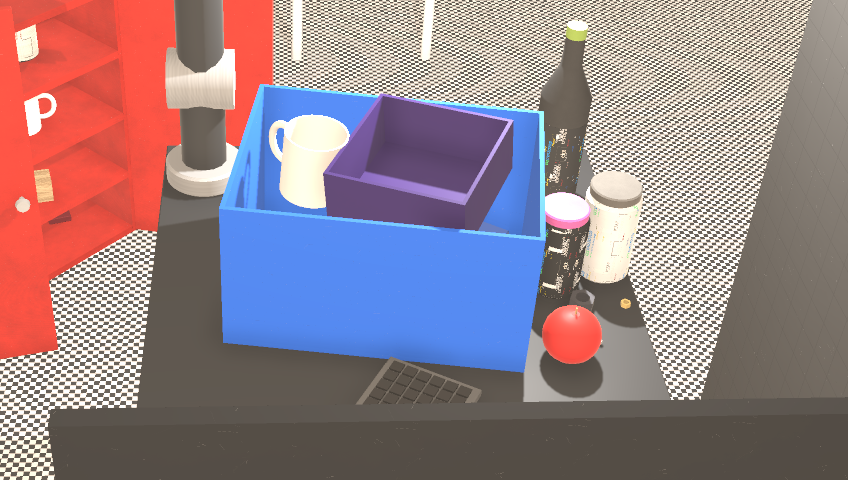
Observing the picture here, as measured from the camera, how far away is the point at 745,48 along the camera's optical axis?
4008 mm

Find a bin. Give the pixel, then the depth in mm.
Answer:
[422, 164], 1757 mm

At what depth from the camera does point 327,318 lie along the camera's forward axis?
1663mm

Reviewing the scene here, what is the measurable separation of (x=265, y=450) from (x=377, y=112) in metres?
0.764

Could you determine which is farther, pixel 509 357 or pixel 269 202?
pixel 269 202

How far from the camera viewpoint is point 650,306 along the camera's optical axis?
9.762ft

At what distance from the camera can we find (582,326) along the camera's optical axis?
65.93 inches

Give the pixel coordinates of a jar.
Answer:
(563,244)

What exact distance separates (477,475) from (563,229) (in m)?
0.687

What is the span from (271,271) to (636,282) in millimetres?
1582

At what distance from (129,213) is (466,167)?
148.8cm

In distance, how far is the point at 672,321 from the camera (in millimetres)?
2938

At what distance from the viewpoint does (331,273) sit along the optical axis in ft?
5.307

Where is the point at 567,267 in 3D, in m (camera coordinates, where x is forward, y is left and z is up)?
(1.783, -0.199, -0.038)

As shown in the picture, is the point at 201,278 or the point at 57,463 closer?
the point at 57,463

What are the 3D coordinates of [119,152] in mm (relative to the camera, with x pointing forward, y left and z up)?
(2940, 696, 200)

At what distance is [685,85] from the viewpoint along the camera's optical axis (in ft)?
12.462

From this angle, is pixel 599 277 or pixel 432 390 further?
pixel 599 277

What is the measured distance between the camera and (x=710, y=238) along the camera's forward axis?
3.203 metres
